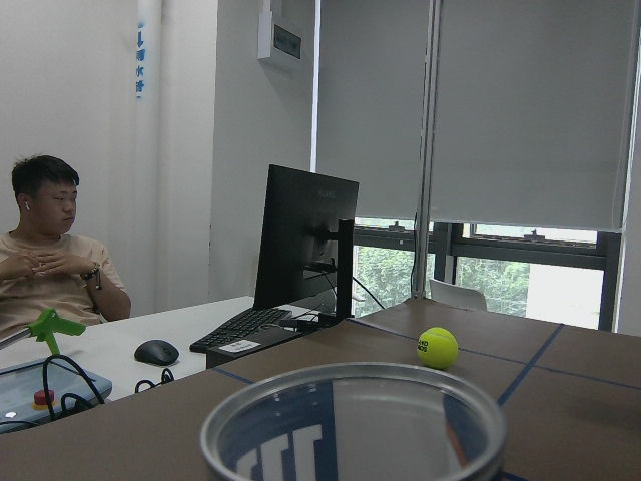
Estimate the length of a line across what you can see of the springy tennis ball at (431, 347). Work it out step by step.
True size ≈ 6.6 cm
Edge pixels: (417, 347), (457, 347)
Size in pixels = 457 − 417 = 40 px
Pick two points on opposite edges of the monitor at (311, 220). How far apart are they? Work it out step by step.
True size ≈ 31.3 cm
Edge pixels: (303, 297), (317, 173)
Size in pixels = √((317 − 303)² + (297 − 173)²) = 125 px
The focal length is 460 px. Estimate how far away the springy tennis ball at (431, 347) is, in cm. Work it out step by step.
Depth = focal length × true size ÷ size in pixels = 460 × 6.6 ÷ 40 = 75.9 cm
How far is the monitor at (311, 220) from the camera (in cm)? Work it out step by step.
Depth = focal length × true size ÷ size in pixels = 460 × 31.3 ÷ 125 = 115.2 cm
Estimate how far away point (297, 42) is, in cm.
275.4
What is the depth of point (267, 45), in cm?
253.9
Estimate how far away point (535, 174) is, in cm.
234.2
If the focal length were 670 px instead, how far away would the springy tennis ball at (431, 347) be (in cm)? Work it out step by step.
Depth = focal length × true size ÷ size in pixels = 670 × 6.6 ÷ 40 = 110.5 cm
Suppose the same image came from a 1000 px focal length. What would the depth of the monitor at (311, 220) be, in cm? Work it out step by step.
Depth = focal length × true size ÷ size in pixels = 1000 × 31.3 ÷ 125 = 250.4 cm
